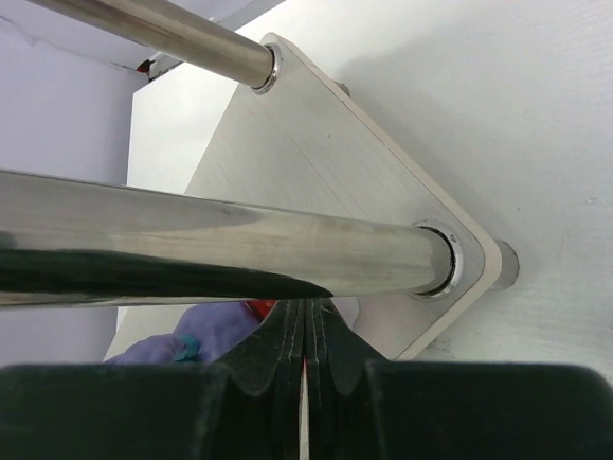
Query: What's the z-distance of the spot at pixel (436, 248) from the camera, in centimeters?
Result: approx. 14.6 centimeters
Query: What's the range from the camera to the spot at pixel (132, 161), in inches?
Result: approx. 22.4 inches
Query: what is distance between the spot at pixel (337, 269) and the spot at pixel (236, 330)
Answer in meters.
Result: approx. 0.050 meters
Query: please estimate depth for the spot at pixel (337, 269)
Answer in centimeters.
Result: approx. 11.3 centimeters
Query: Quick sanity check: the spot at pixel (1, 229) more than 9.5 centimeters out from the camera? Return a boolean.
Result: false
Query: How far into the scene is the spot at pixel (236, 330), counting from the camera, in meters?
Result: approx. 0.143 meters
